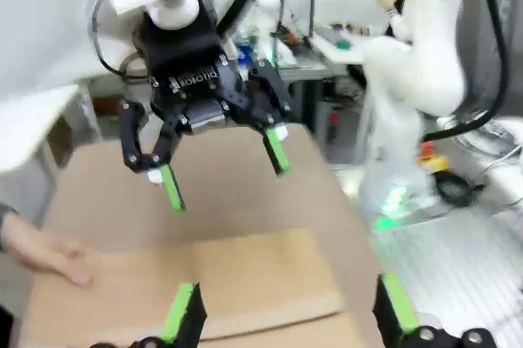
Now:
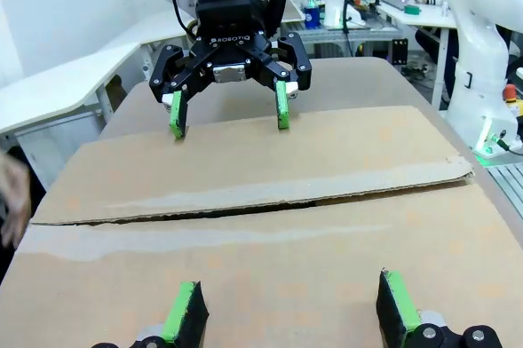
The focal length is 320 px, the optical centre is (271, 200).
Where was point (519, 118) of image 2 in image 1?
[435, 174]
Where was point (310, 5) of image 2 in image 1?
[243, 42]
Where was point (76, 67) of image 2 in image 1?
[16, 114]
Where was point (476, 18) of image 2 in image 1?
[392, 94]
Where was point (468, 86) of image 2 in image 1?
[379, 158]
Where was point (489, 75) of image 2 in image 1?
[400, 148]
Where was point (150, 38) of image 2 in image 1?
[87, 76]
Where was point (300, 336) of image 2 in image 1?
out of view
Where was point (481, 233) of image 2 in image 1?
out of view
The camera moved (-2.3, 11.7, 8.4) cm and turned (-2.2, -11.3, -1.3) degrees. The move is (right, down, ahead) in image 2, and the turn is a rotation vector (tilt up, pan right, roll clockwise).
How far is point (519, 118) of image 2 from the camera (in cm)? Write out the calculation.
In image 1: (435, 174)
Lens distortion: too large to triangulate
Depth by eye ≈ 62.9 cm
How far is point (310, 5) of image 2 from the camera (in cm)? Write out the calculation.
In image 1: (243, 42)
Lens distortion: too large to triangulate
Depth by eye ≈ 146.9 cm
